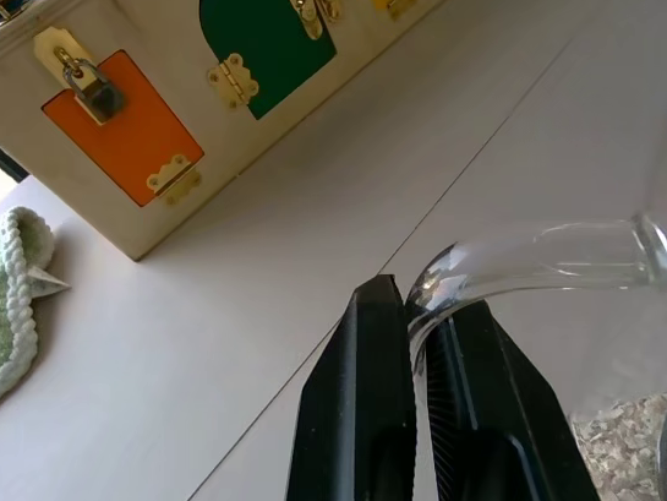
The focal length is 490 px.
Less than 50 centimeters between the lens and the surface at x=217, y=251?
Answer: yes
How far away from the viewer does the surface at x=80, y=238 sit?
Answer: around 33.6 centimeters
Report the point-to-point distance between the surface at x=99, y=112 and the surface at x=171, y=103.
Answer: around 3.6 centimeters
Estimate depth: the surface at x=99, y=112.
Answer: around 23.8 centimeters
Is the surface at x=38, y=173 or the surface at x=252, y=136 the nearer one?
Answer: the surface at x=38, y=173
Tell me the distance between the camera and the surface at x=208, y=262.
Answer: around 26.3 centimeters
